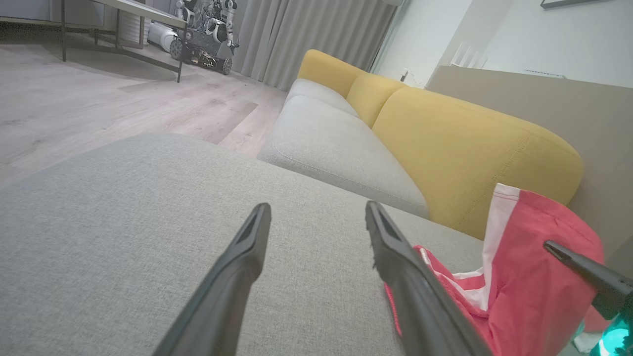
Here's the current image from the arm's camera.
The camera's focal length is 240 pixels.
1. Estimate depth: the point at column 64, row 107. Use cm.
103.7 centimeters
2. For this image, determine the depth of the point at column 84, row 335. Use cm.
16.1 centimeters
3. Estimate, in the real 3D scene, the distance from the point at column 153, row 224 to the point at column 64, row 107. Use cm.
131.4 centimeters
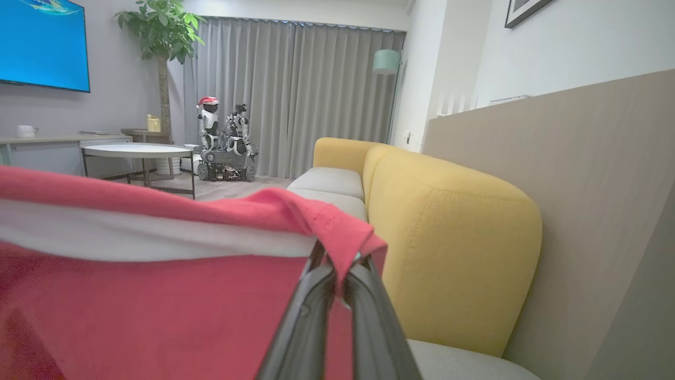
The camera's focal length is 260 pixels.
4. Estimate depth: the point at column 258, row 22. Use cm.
342.4 centimeters
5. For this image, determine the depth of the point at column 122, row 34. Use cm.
254.9 centimeters
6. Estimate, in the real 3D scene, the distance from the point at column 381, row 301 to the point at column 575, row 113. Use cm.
69.7 centimeters
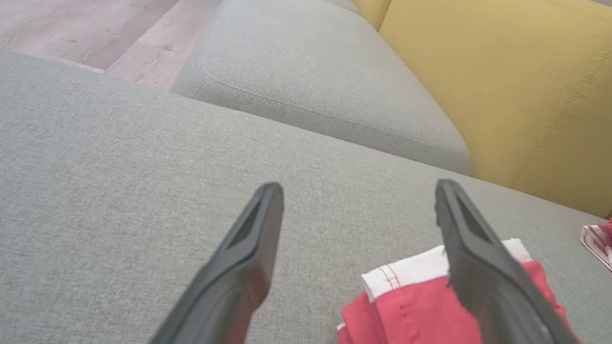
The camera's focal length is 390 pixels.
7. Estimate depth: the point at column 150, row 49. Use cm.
145.4 centimeters
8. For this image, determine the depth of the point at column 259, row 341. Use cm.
22.5 centimeters
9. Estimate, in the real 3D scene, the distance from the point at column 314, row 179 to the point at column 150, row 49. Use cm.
130.0 centimeters
